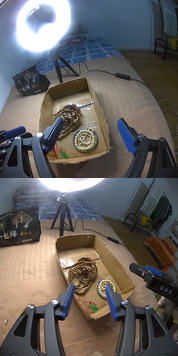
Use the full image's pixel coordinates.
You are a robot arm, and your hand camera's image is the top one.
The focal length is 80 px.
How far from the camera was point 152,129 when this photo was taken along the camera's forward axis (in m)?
0.178

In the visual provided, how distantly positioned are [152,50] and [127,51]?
0.711 metres

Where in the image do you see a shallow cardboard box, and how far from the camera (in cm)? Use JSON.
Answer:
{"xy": [99, 106], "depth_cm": 20.8}

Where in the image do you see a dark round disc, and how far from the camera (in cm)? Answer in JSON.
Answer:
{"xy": [86, 139], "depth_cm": 20.0}

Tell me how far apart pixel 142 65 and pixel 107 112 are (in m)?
1.133

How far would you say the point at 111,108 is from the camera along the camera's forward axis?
266mm

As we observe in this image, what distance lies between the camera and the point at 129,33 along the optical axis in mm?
1256

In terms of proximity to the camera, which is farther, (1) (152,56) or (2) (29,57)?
(1) (152,56)

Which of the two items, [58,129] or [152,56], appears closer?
[58,129]

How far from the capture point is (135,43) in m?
1.405

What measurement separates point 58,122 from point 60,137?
161mm

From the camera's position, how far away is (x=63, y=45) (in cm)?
97.8

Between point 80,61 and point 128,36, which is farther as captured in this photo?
point 128,36

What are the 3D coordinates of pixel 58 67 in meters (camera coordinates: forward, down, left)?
(0.358, -0.098, 0.139)

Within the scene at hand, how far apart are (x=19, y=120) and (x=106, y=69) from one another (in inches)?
21.12

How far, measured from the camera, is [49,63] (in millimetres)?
741

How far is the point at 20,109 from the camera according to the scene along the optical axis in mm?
350

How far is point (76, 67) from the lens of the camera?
1.719 feet

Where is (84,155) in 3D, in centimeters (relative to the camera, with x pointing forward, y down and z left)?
(16.9, 17.1, 1.3)
